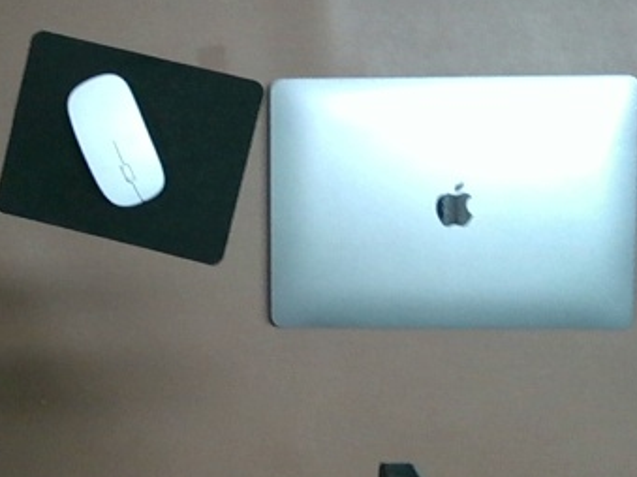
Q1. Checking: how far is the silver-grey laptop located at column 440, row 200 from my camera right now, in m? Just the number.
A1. 0.608

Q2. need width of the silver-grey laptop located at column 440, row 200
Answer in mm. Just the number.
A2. 208

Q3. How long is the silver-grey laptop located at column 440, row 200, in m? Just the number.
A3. 0.301

